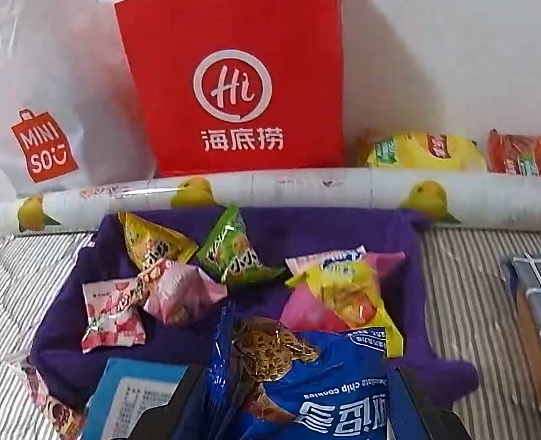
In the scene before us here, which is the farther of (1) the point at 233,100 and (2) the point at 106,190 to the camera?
(2) the point at 106,190

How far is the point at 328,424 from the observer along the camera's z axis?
9.5 cm

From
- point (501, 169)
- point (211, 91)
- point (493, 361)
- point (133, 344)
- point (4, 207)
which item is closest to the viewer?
point (493, 361)

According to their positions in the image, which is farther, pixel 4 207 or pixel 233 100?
pixel 4 207

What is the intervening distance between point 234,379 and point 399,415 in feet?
0.152

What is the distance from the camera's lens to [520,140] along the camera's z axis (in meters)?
0.444

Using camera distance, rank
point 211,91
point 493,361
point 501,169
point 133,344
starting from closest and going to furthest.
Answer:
point 493,361
point 133,344
point 211,91
point 501,169

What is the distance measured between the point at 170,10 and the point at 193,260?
0.265 metres

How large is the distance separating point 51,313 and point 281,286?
0.749 feet

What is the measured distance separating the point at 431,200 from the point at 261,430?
33.9 cm

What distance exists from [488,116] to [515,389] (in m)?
0.384

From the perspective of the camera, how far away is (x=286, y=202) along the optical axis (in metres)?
0.412

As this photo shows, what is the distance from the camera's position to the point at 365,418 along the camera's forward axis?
0.096 meters

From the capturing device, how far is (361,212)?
39.8 centimetres

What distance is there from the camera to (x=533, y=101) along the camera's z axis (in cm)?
45.2

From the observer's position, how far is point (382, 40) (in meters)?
0.452

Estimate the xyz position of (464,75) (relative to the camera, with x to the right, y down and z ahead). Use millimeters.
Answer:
(253, -203, 458)

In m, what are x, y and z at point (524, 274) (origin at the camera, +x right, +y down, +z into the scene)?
(0.229, 0.043, 0.300)

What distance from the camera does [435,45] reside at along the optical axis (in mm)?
442

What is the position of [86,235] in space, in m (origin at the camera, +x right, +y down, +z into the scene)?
(-0.249, 0.015, 0.489)

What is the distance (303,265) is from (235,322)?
258 mm

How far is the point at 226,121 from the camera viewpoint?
1.394 feet

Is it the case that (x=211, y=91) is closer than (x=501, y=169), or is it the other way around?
(x=211, y=91)
